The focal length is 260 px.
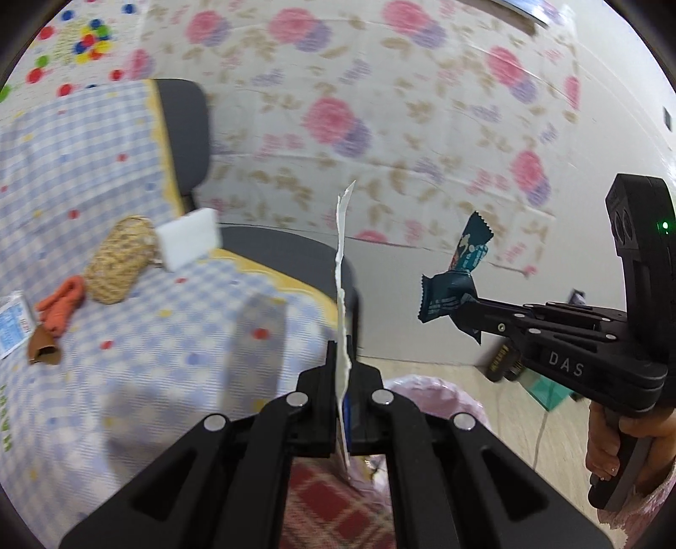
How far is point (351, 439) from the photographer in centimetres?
6.4

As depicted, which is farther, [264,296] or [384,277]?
[384,277]

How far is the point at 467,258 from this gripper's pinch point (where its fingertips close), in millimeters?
104

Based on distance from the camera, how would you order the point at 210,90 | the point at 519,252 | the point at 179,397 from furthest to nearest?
the point at 519,252
the point at 210,90
the point at 179,397

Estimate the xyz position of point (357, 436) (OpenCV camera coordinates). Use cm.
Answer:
(0.6, 4.3, 6.5)

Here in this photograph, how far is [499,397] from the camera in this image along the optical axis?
72.0cm

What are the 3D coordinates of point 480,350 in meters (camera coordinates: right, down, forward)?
(0.504, 0.229, 0.798)

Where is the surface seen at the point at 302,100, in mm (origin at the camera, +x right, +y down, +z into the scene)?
(-77, -408, 466)

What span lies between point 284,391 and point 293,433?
0.540ft

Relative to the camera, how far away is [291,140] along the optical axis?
52.0 centimetres

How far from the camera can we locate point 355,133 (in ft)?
1.640

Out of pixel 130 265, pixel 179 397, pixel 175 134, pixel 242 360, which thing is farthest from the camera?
pixel 175 134

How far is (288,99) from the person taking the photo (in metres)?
0.466

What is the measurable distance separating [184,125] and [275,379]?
1.645 ft

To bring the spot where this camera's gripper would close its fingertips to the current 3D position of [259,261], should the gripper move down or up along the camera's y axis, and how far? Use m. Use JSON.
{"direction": "up", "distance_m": 0.070}

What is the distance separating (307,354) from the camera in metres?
0.254

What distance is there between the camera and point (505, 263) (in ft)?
2.028

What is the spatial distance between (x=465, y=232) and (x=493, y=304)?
2.07 inches

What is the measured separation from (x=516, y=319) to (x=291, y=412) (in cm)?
13.0

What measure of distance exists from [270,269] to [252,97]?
440 mm

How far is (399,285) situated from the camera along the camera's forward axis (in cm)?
69.2

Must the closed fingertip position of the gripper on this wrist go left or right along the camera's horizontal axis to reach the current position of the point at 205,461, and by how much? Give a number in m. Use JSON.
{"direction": "left", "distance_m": 0.033}

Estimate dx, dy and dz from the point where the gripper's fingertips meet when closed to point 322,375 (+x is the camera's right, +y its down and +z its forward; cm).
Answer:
(-0.5, -0.1, -3.8)

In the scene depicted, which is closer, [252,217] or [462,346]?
[252,217]

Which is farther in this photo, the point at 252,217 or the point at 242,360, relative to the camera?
the point at 252,217

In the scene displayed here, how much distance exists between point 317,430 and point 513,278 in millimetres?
775

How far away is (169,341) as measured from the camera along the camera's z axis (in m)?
0.219
